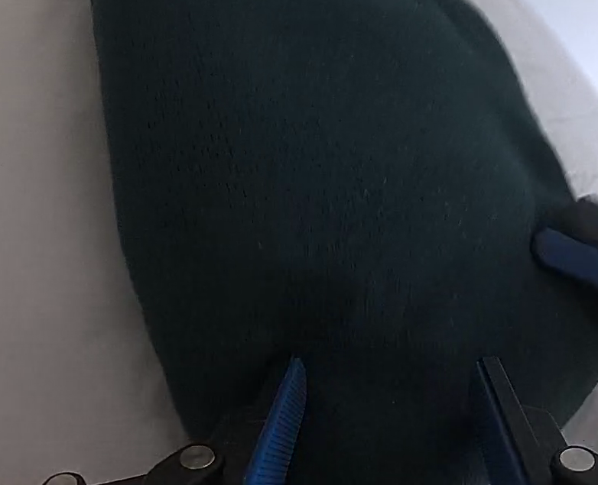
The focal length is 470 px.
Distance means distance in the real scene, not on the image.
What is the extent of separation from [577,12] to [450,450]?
1.490 meters

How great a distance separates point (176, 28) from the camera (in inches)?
5.36

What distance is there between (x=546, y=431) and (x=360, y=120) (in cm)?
11.1

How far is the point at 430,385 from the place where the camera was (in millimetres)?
130

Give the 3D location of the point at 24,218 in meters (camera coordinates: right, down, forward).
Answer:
(-0.078, -0.007, 0.117)

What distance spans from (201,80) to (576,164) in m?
0.284

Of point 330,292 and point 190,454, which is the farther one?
point 330,292

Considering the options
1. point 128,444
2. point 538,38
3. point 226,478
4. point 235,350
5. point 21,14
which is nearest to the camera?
point 226,478

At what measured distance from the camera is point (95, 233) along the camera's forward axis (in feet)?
0.412

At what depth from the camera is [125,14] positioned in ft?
0.454

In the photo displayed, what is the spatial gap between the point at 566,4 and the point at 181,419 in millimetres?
1544

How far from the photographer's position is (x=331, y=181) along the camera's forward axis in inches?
5.56

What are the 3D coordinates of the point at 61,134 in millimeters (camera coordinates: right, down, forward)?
(-77, -33, 134)

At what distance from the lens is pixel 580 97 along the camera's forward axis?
1.238 feet

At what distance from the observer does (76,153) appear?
0.134 meters

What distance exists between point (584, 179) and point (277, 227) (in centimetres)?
26.8

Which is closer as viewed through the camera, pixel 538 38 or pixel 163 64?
pixel 163 64

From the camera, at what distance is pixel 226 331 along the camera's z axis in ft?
0.401

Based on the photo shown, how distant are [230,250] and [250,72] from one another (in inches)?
2.23

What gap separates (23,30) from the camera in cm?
14.4

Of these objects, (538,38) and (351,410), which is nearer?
(351,410)

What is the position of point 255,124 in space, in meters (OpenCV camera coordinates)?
(-0.014, -0.035, 0.137)

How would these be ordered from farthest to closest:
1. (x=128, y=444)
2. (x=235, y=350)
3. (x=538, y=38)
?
(x=538, y=38) → (x=235, y=350) → (x=128, y=444)
